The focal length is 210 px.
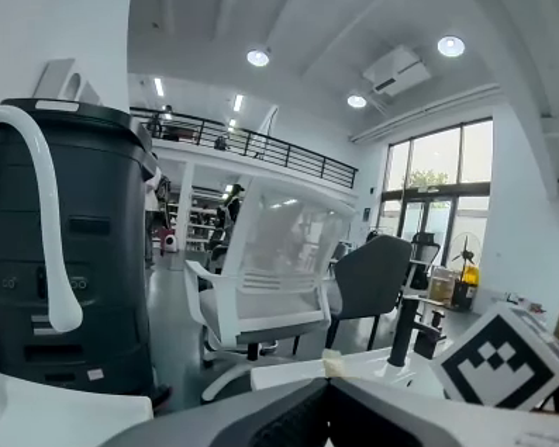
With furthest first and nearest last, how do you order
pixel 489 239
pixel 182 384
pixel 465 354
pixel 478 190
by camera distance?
pixel 478 190 > pixel 489 239 > pixel 182 384 > pixel 465 354

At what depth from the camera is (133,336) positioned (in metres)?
0.586

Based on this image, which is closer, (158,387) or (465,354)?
(465,354)

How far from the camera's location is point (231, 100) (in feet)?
18.112

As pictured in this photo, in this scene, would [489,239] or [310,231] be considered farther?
[489,239]

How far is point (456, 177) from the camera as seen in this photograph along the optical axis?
3.620 metres

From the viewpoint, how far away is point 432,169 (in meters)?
4.210

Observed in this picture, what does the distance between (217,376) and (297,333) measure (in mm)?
511

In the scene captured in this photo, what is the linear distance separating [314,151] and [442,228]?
4.040 meters

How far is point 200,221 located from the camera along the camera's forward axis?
5.388m

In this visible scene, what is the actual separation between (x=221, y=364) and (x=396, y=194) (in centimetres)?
554.5

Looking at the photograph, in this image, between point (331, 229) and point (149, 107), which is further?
point (149, 107)

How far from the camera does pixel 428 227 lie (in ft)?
13.480

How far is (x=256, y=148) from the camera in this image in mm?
5901

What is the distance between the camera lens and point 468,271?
9.526 feet

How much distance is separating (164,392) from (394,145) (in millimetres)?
6664

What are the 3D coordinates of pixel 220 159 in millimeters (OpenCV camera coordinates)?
(-1519, -1652, 5522)

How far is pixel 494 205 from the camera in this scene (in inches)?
106.34

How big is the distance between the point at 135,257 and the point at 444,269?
14.827ft

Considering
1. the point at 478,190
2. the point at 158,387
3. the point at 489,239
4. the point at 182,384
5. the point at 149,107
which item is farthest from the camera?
the point at 149,107

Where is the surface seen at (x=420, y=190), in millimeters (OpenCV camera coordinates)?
(3311, -929, 4453)

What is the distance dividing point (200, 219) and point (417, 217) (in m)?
5.329

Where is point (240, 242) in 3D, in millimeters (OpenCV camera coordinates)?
(-120, 55, 645)
